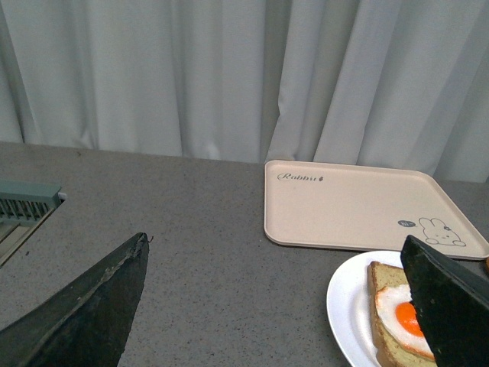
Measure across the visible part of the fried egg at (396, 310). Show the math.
Real span ≈ 7.6 cm
Edge pixels: (388, 286), (411, 351)
Span in pixels = sqrt((411 - 388)^2 + (351 - 286)^2) = 69 px
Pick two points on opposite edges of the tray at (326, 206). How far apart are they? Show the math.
Real span ≈ 38.0 cm
Edge pixels: (265, 201), (464, 216)
Span in pixels = sqrt((464 - 265)^2 + (216 - 201)^2) = 200 px
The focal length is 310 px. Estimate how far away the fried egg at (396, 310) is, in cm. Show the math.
Distance from the camera = focal length * real span / span in pixels = 310 * 7.6 / 69 = 34.1 cm
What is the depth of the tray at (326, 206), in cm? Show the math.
Distance from the camera = focal length * real span / span in pixels = 310 * 38.0 / 200 = 58.9 cm
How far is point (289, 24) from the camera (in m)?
0.531
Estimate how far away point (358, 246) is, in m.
0.483
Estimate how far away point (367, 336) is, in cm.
36.3
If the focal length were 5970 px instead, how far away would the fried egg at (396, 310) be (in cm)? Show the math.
Distance from the camera = focal length * real span / span in pixels = 5970 * 7.6 / 69 = 657.6 cm
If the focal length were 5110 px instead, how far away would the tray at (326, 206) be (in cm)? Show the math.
Distance from the camera = focal length * real span / span in pixels = 5110 * 38.0 / 200 = 970.9 cm
